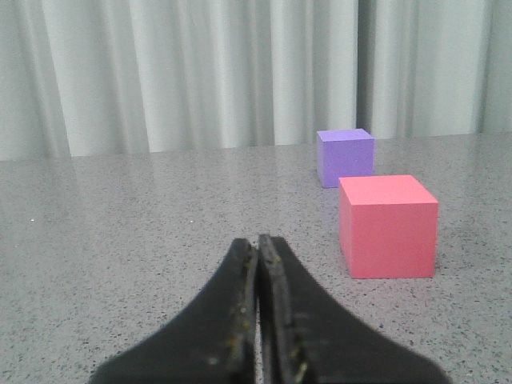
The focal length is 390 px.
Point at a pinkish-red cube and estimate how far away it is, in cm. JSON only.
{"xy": [387, 226], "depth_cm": 28.1}
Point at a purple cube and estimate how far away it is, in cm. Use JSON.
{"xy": [345, 157], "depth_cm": 47.4}
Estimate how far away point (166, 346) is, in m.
0.06
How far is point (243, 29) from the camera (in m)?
0.68
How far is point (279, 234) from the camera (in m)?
0.37
